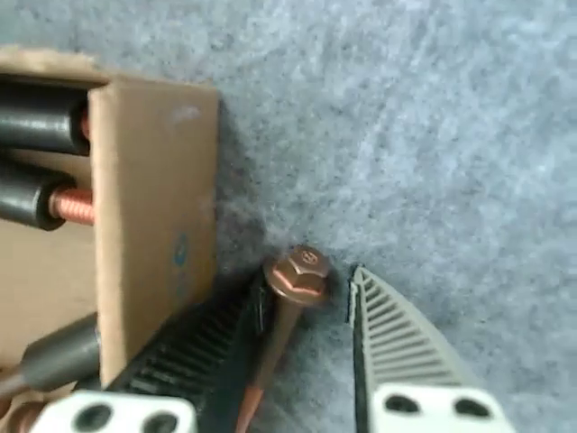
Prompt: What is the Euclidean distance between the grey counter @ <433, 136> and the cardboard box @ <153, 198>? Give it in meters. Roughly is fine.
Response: Roughly 0.07 m in a straight line.

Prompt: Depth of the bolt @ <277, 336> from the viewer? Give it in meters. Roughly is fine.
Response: Its depth is about 0.12 m.

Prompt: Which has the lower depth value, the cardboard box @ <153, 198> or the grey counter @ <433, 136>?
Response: It looks like the cardboard box is nearer.

